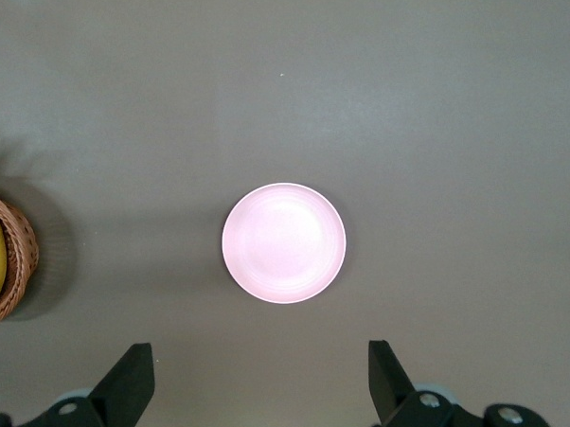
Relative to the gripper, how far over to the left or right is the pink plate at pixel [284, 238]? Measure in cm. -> The left-right offset of the pink plate at pixel [284, 238] with respect to the end effector is 1.3 centimeters right.
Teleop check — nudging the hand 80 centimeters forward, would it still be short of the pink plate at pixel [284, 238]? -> No
